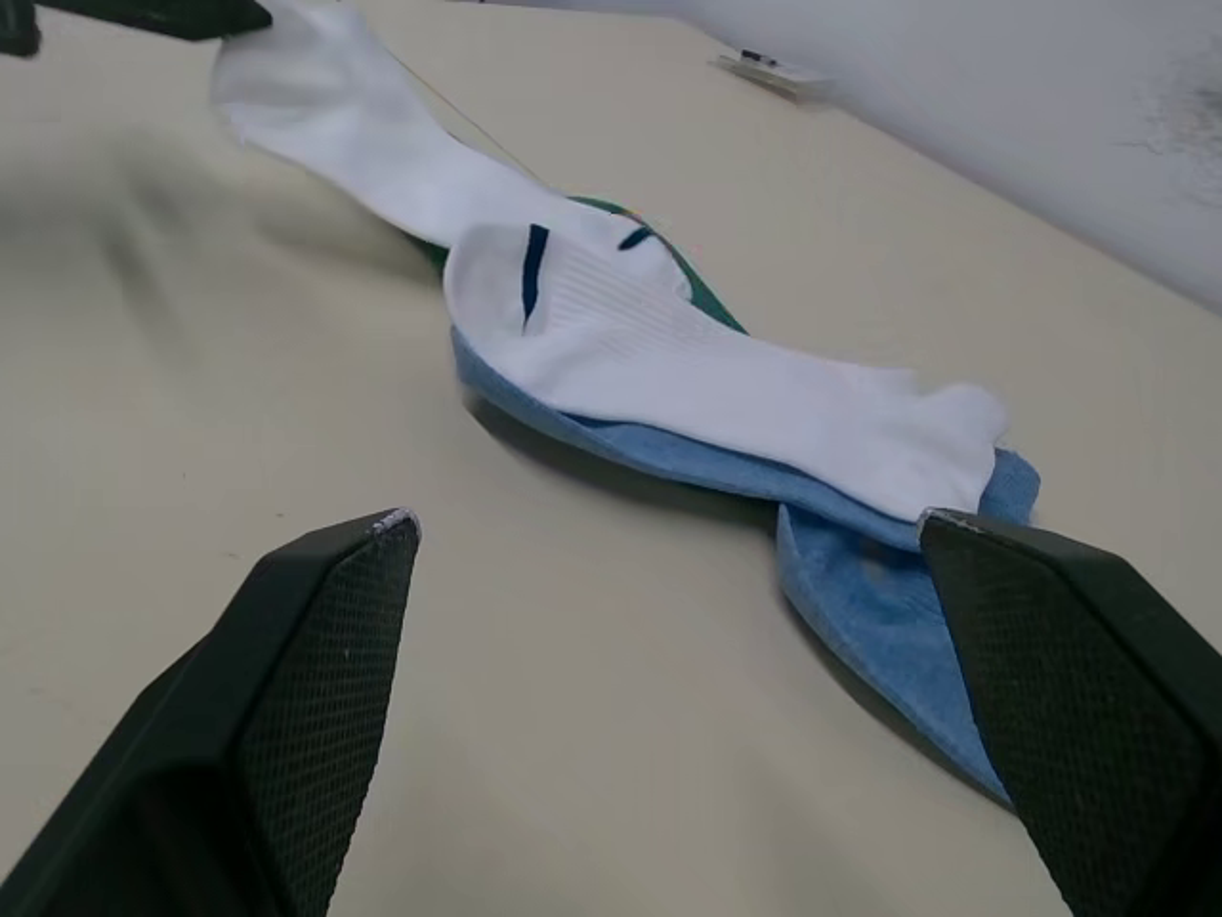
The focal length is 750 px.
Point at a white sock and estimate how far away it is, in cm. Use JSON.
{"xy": [608, 348], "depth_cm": 29.0}
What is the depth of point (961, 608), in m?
0.092
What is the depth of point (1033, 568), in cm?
7.6
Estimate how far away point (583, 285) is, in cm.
30.5
